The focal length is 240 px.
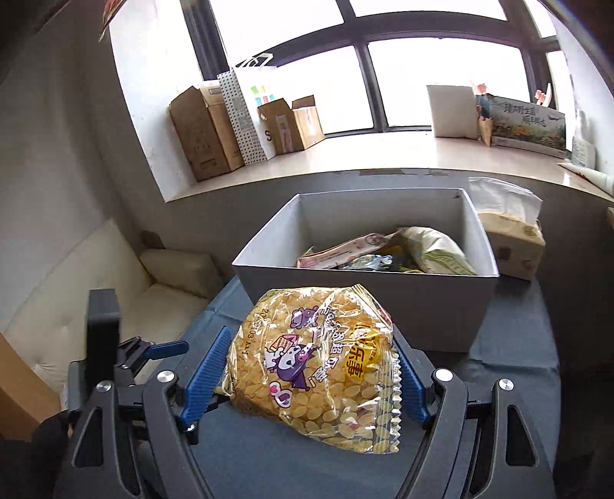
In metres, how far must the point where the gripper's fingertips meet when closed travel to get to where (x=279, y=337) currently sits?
0.024

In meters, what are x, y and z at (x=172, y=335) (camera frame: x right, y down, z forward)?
(-0.496, 0.264, 0.773)

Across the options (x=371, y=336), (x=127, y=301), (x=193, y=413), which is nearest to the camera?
(x=193, y=413)

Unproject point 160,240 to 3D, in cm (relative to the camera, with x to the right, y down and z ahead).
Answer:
(-73.6, -12.9, 106.0)

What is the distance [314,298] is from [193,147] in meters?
0.964

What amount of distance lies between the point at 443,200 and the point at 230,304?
1.318 feet

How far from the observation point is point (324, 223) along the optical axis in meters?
0.430

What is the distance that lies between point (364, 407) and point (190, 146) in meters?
1.036

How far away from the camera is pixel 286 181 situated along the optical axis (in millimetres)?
527

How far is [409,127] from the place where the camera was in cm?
75.2

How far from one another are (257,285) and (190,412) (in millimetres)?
221

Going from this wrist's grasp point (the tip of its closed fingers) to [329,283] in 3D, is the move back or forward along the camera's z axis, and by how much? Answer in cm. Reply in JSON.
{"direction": "forward", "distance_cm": 10.2}

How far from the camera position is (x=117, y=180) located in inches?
35.91

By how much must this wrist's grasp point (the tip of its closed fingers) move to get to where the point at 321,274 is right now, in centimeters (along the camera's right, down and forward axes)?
(1.7, -2.8, 9.8)

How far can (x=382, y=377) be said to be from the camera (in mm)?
80

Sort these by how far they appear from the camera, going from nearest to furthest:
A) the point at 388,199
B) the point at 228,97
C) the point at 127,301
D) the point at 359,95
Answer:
the point at 388,199 < the point at 228,97 < the point at 359,95 < the point at 127,301

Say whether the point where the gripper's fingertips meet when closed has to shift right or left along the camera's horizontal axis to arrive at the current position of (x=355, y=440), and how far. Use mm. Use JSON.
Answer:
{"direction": "right", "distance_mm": 18}

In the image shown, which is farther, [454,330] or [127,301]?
[127,301]

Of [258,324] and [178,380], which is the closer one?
[178,380]

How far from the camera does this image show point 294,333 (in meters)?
0.107

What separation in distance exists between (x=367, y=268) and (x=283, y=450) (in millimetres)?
239

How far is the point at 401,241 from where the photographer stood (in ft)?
1.093

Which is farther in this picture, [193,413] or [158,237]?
[158,237]

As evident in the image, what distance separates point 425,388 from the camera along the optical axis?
2.58 inches

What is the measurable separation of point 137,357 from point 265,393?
215 mm

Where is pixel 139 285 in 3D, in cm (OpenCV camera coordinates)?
(-93.0, 10.9, 111.2)

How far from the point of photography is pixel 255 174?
638 mm
